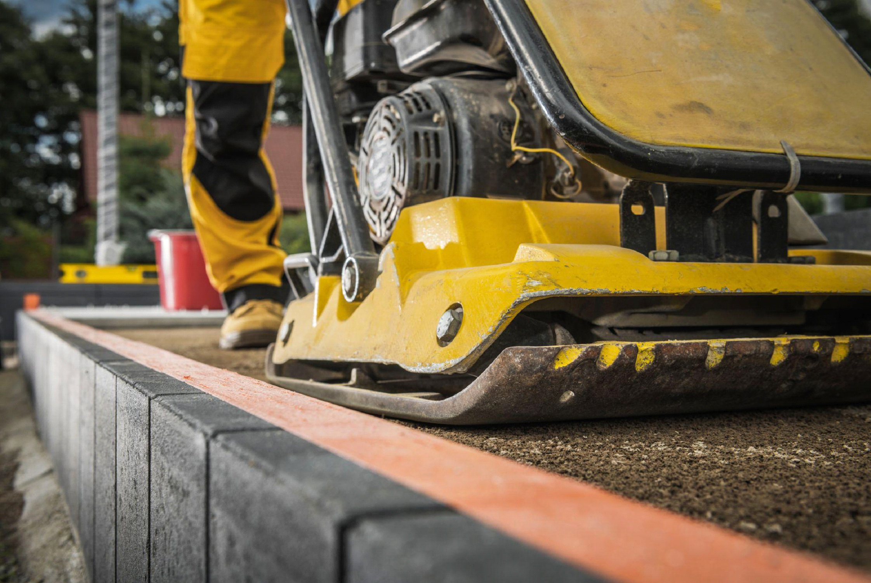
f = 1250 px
Can you tell how far the spot at (713, 274) is from the camera?
a. 0.96 m b. 1.78 m c. 6.10 m d. 3.30 m
b.
In this image, which is closer: the yellow electrical wire at (532, 149) or the yellow work boot at (251, 324)?
a. the yellow electrical wire b. the yellow work boot
a.
I'd like the distance from the camera to the black knee patch on trousers at (232, 146).
a. 4.24 m b. 2.85 m c. 6.31 m d. 9.40 m
b.
What's the z-distance of the red bucket at (183, 272) from the camera?
a. 1.04 m b. 4.76 m c. 2.22 m
b.
Determine whether the spot at (844, 100) is located at a distance greater than 1 m from the camera.
a. No b. Yes
b.
